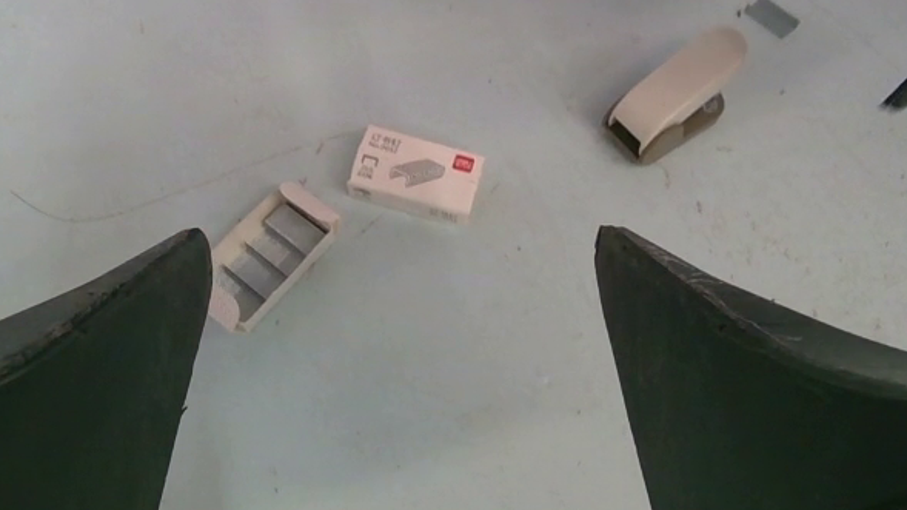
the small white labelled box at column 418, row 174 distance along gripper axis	97 mm.
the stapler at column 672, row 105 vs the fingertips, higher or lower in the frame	Higher.
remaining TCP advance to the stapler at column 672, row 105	123 mm.
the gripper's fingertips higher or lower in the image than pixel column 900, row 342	Higher.
